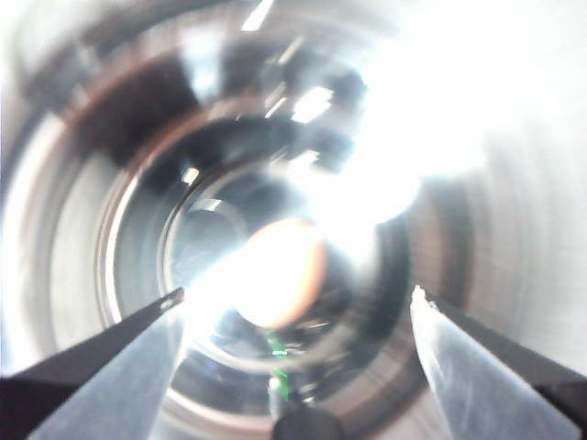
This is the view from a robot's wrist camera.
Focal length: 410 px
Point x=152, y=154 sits 10.1 inches from the camera.
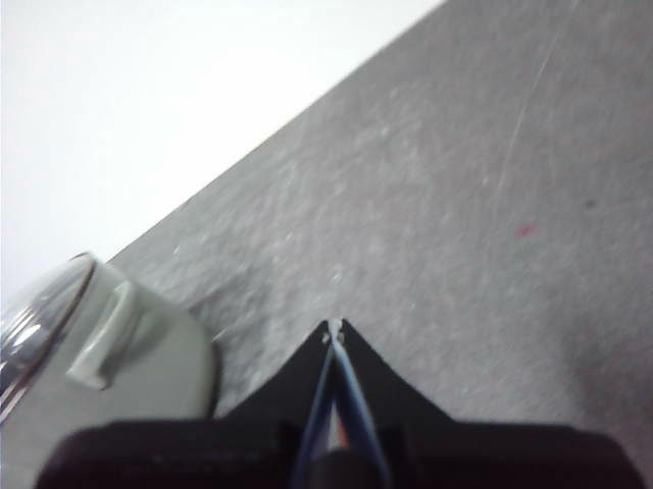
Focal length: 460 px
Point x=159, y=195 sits 36.5 inches from the camera.
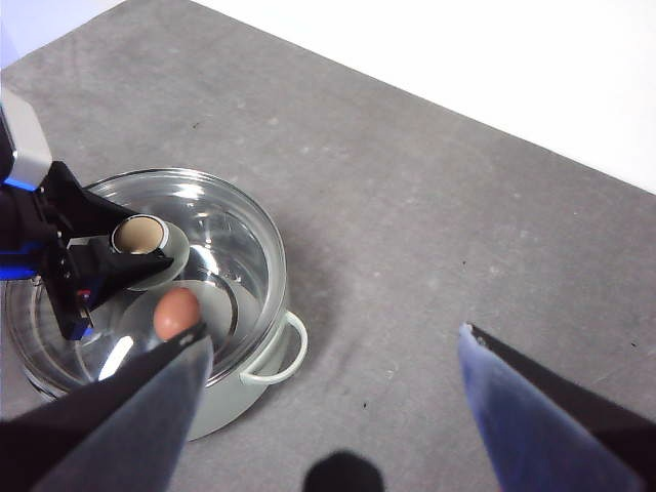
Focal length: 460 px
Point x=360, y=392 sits 20.0 inches from the camera.
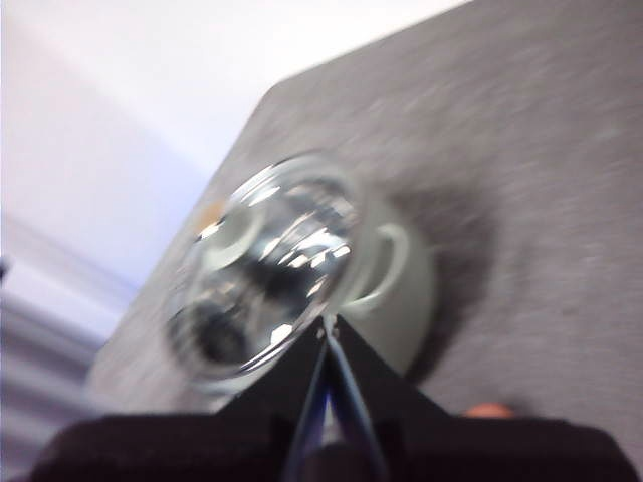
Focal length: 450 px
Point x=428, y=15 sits 30.6 inches from the camera.
